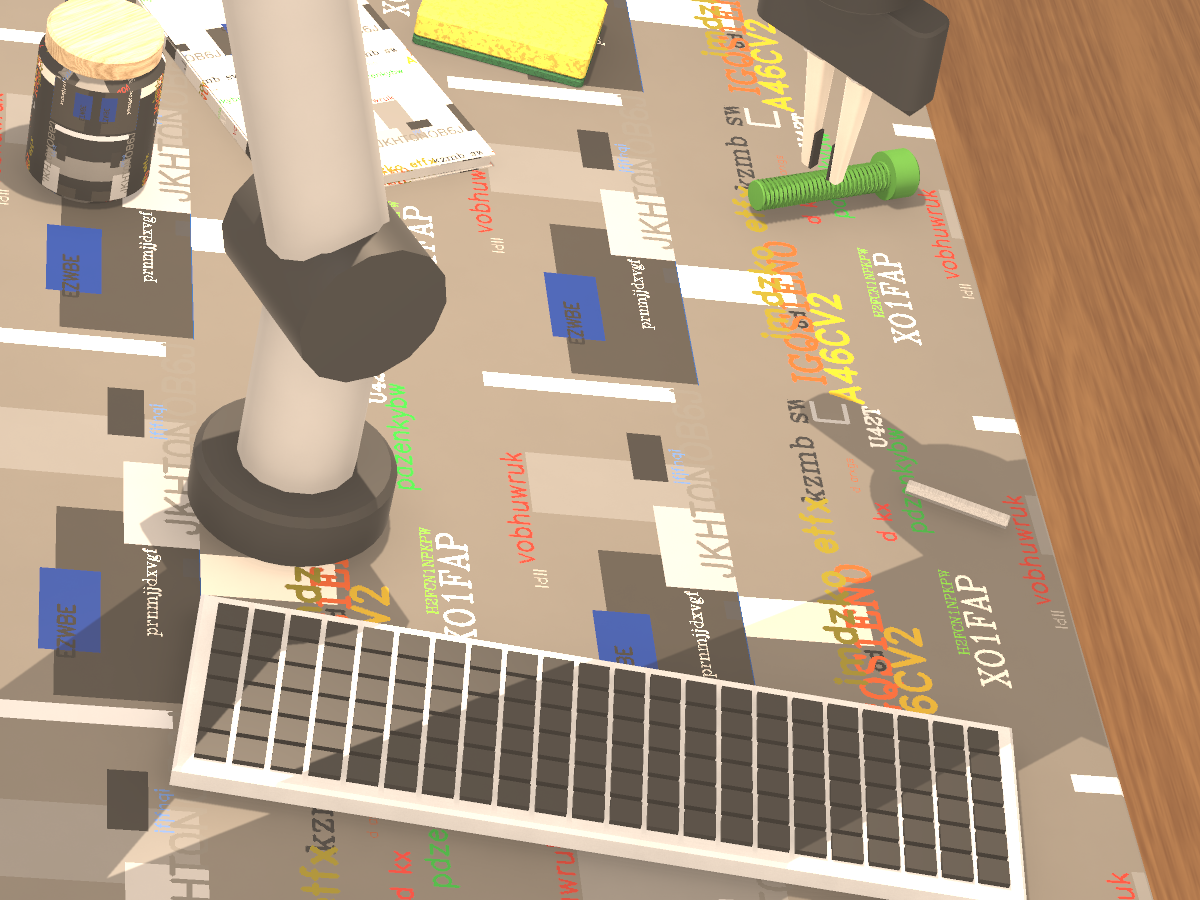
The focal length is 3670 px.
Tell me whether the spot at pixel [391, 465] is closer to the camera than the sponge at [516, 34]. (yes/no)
Yes
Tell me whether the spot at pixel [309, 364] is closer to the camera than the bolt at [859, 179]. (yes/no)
Yes
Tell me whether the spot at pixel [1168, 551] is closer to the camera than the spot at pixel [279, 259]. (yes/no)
No
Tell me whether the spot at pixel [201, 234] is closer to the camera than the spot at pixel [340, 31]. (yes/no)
No
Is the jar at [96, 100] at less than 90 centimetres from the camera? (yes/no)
No
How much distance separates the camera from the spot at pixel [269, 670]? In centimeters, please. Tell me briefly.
Looks like 186 centimetres.
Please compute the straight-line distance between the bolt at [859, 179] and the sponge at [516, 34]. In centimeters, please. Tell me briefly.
24 centimetres
